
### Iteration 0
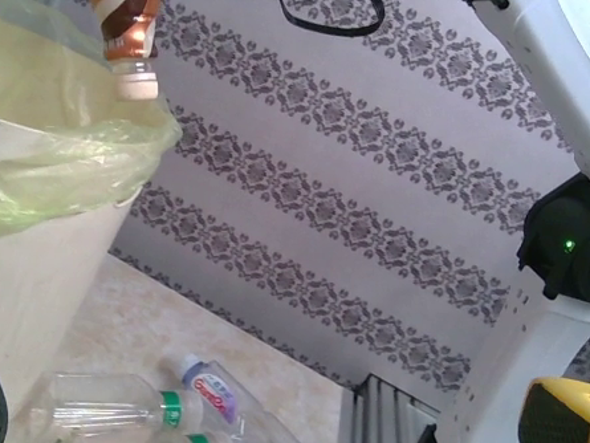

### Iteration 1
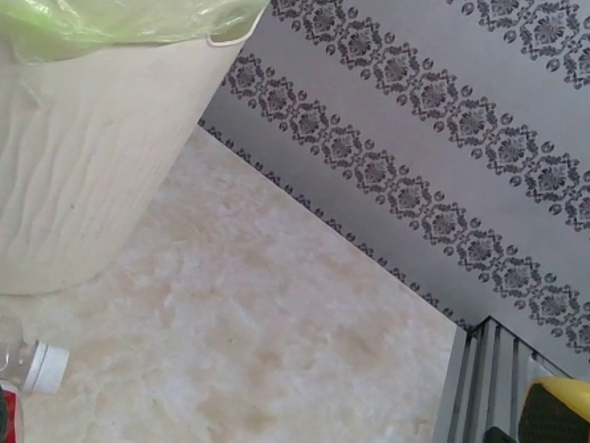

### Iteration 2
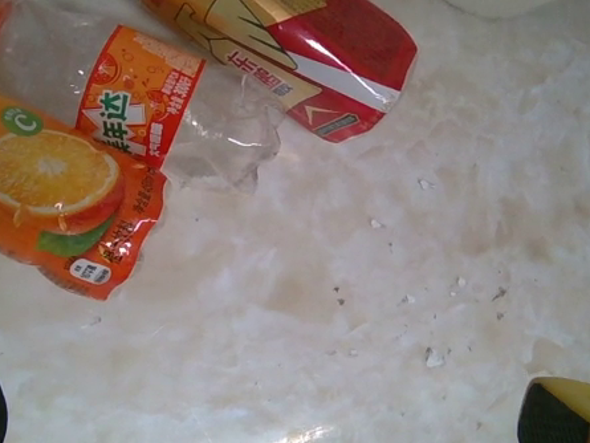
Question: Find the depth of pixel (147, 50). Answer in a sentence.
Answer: I'd say 217 mm.

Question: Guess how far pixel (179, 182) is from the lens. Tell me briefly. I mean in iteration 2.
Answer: About 274 mm from the camera.

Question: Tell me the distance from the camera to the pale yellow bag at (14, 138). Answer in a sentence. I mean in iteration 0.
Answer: The depth is 286 mm.

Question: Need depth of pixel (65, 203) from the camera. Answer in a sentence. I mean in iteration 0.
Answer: The camera is 327 mm from pixel (65, 203).

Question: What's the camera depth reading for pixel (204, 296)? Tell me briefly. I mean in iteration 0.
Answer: Roughly 861 mm.

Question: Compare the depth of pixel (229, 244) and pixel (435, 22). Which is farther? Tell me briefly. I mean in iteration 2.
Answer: Probably pixel (435, 22).

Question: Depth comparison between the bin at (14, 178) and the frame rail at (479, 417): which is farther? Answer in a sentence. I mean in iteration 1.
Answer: The more distant is the frame rail.

